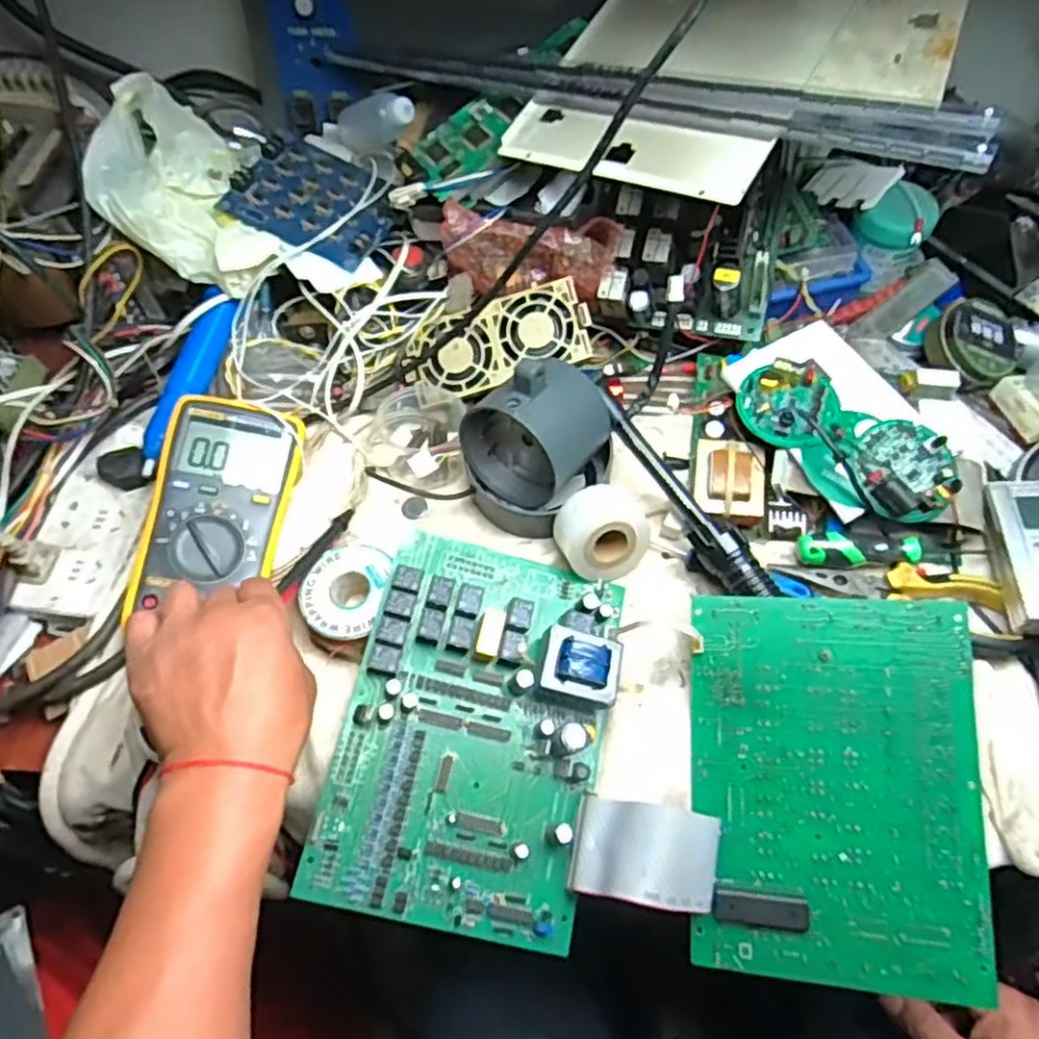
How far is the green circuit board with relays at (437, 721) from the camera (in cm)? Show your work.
Edge pixels: (506, 553), (424, 928)
Physical span: about 23.7 cm
Span in the image = sqrt((506 - 424)^2 + (928 - 553)^2) = 384 px
Focal length: about 730 px
Distance from the camera = focal length * physical span / span in the image = 730 * 23.7 / 384 = 45.1 cm
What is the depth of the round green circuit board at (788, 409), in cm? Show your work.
Edge pixels: (734, 407), (841, 407)
Physical span: about 7.8 cm
Span in the image = 841 - 734 = 107 px
Distance from the camera = focal length * physical span / span in the image = 730 * 7.8 / 107 = 53.2 cm
